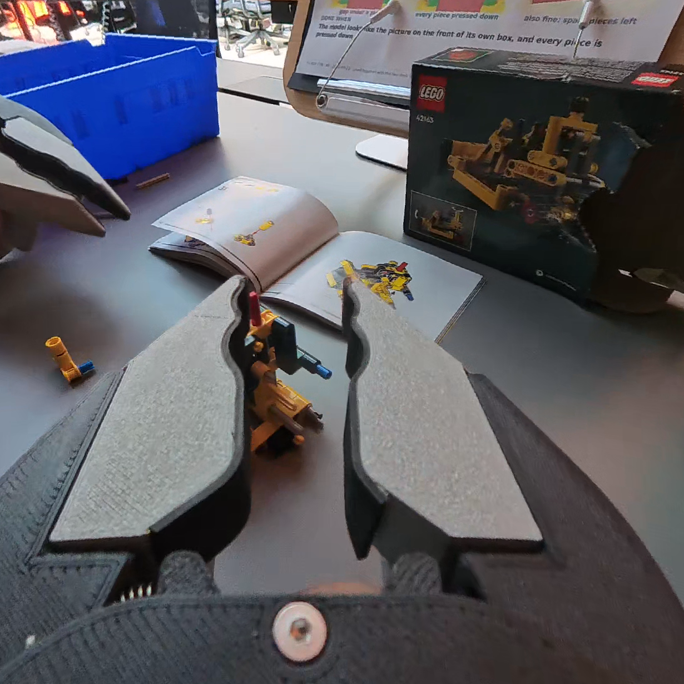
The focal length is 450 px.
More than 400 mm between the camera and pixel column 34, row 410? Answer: No
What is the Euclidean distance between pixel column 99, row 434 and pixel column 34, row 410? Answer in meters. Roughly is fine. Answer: I'd say 0.20 m.
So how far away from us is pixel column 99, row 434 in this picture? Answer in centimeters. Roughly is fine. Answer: It's roughly 8 cm from the lens.
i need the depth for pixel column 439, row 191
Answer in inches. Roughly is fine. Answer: The camera is 12 in from pixel column 439, row 191.
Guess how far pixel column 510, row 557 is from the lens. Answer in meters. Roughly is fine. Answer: That's 0.07 m.
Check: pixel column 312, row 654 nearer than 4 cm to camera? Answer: No
